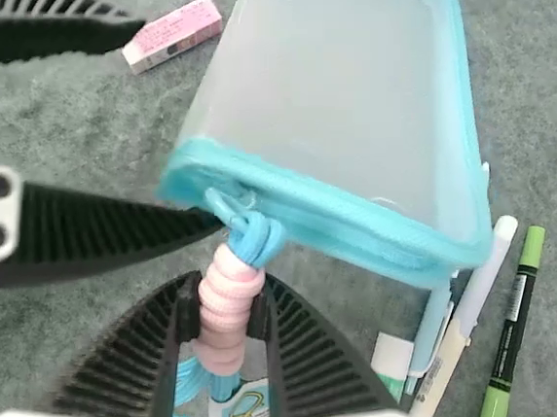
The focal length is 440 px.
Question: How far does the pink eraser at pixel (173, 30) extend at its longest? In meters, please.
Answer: 0.061 m or so.

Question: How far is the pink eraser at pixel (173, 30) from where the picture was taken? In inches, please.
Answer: I'd estimate 10.0 in.

